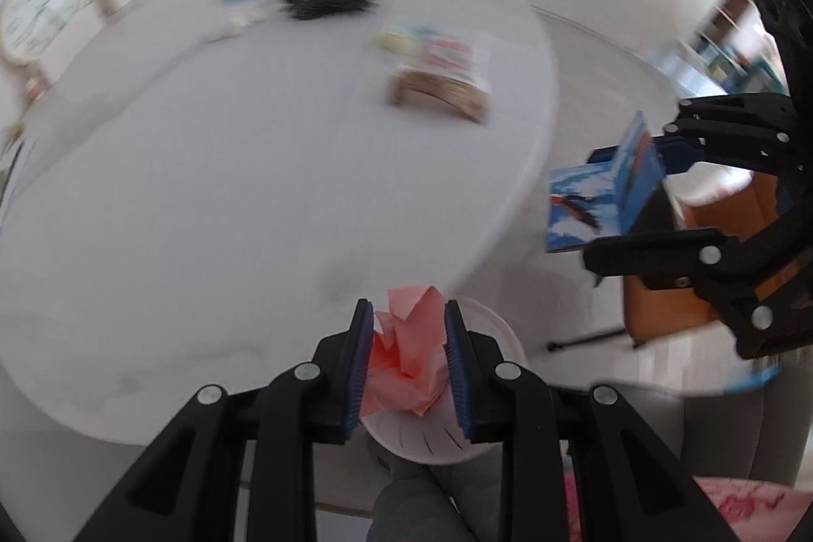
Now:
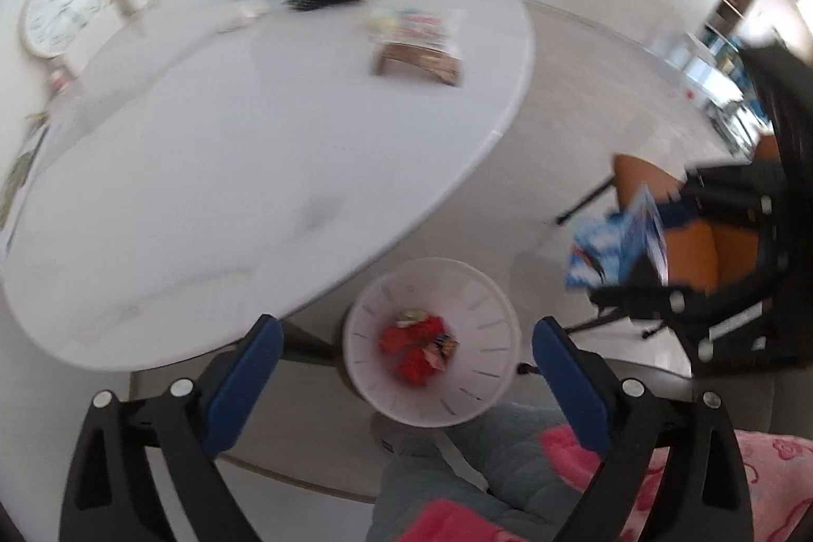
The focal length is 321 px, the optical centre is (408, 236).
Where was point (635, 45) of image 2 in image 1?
[628, 52]
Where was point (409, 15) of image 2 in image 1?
[431, 38]
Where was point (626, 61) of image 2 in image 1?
[620, 68]
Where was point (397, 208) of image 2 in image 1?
[425, 276]
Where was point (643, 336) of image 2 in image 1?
[634, 347]
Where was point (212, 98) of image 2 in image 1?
[201, 126]
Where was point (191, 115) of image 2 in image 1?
[177, 146]
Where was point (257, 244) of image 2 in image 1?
[267, 317]
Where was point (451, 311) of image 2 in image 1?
hidden
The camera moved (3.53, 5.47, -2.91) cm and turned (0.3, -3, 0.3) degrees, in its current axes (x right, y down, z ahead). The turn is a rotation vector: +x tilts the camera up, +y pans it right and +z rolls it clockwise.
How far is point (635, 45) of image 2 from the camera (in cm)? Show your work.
In image 1: (628, 52)
Lens distortion: too large to triangulate
Depth by eye ≈ 181.6 cm
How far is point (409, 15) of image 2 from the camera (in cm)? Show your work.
In image 1: (431, 38)
Lens distortion: too large to triangulate
Depth by eye ≈ 29.9 cm
